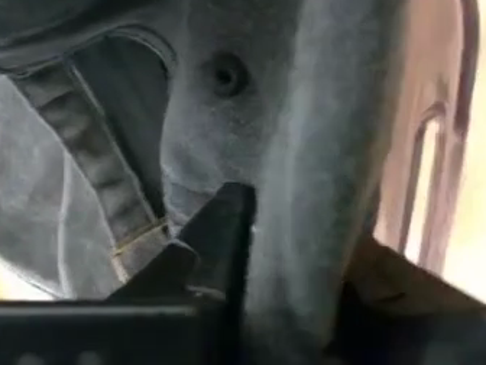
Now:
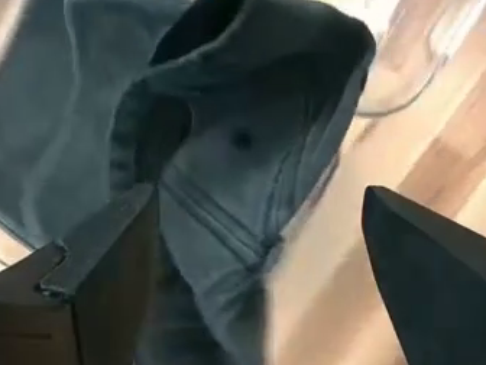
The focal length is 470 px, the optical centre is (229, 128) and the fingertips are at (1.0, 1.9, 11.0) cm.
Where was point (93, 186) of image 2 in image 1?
[99, 225]
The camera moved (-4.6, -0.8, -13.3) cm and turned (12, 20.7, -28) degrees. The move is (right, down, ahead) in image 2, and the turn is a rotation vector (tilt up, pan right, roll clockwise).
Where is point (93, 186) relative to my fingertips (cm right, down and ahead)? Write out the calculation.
Same point in image 1: (99, 225)
Lens distortion: small
Without the rotation = (99, 225) rotated by (-12, -20.7, 28) degrees = (-194, 220)
Shift in x = -194 − 93 = -287 px
Pixels from centre = -194 − 229 = -423 px
Depth = (focal length × move right − pixels from centre × move ahead) ÷ shift = (470 × (-4.6) − (-423) × (-13.3)) ÷ (-287) = (-2162 − 5625.9) ÷ (-287) = -7787.9 ÷ (-287) = 27.1 cm
Right of the camera = (x − centre x) × depth ÷ focal length = (93 − 229) × 27.1 ÷ 470 = -7.8 cm
Down from the camera = (y − centre y) × depth ÷ focal length = (186 − 128) × 27.1 ÷ 470 = 3.3 cm
From the fingertips = (right, down, depth) − fingertips = (-7.8, 3.3, 27.1) − (1.0, 1.9, 11.0) = (-8.8, 1.4, 16.1) cm
Between the fingers? no
